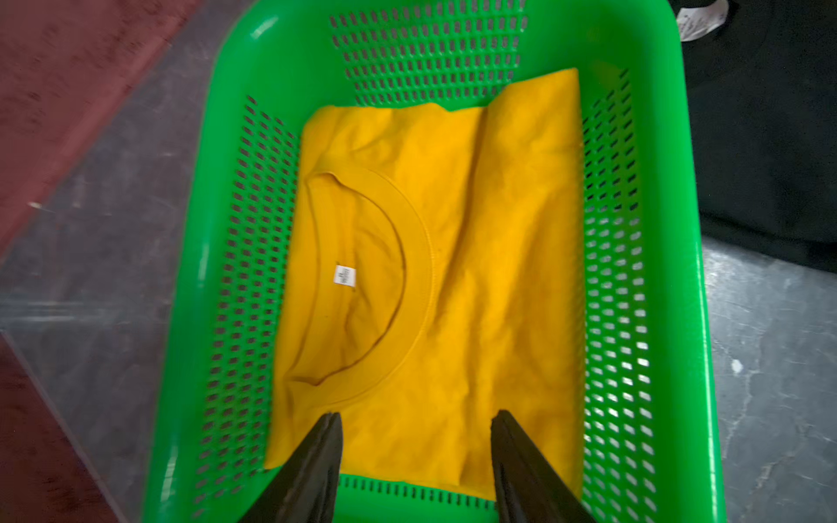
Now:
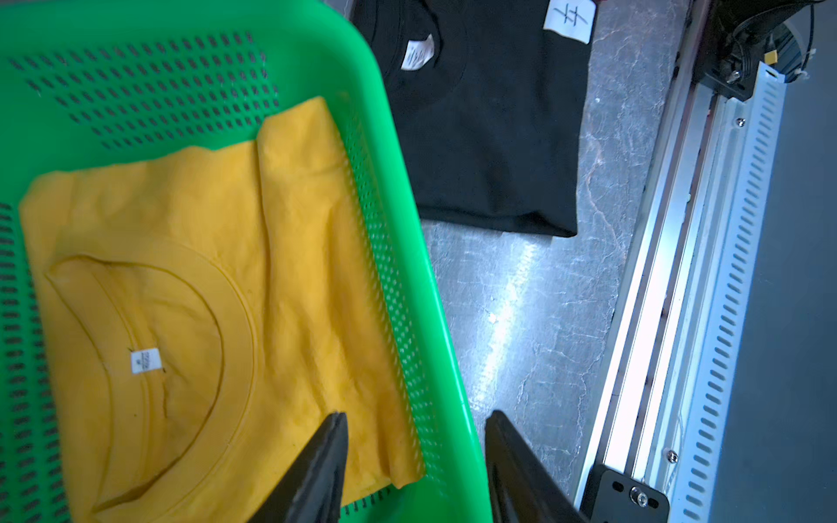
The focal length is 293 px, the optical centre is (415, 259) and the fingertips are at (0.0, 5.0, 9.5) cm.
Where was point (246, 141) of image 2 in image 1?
[476, 107]
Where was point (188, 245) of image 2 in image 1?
[402, 190]
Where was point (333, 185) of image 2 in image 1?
[562, 166]
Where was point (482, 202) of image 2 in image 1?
[764, 214]
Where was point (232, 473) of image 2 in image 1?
[379, 403]
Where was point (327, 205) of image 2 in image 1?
[548, 186]
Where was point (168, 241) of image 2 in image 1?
[389, 182]
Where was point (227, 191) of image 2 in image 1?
[448, 150]
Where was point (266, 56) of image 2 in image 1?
[527, 21]
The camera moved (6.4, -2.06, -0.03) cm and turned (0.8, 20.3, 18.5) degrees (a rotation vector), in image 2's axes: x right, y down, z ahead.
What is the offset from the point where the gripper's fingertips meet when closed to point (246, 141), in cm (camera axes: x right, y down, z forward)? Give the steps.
Match in image 1: (476, 107)
Lens distortion: small
Without the rotation = (476, 107) rotated by (-0.8, -20.3, -18.5) degrees = (321, 115)
Shift in x = 321 - 246 = 75 px
Pixels from centre = 321 - 415 = -94 px
Depth = (focal length × move right - pixels from centre × move ahead) / shift = (293 × 6.4 - (-94) × (-0.03)) / 75 = (1875.2 - 2.82) / 75 = 1872.38 / 75 = 25.0 cm
Right of the camera ≈ -14.4 cm
Down from the camera ≈ -9.4 cm
Offset = (right, down, depth) - fingertips = (-14.4, -9.4, 25.0) - (0.0, 5.0, 9.5) = (-14.4, -14.4, 15.5) cm
Would the fingertips close on that exact spot? no
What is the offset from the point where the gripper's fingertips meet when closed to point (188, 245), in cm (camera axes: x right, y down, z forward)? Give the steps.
Match in image 1: (402, 190)
Lens distortion: small
Without the rotation = (402, 190) rotated by (-0.8, -20.3, -18.5) degrees = (270, 214)
Shift in x = 270 - 188 = 82 px
Pixels from centre = 270 - 415 = -145 px
Depth = (focal length × move right - pixels from centre × move ahead) / shift = (293 × 6.4 - (-145) × (-0.03)) / 82 = (1875.2 - 4.35) / 82 = 1870.85 / 82 = 22.8 cm
Right of the camera = (x - centre x) × depth / focal length = (188 - 415) × 22.8 / 293 = -17.7 cm
Down from the camera = (y - centre y) × depth / focal length = (245 - 259) × 22.8 / 293 = -1.1 cm
Offset = (right, down, depth) - fingertips = (-17.7, -1.1, 22.8) - (0.0, 5.0, 9.5) = (-17.7, -6.1, 13.3) cm
Would the fingertips close on that exact spot? no
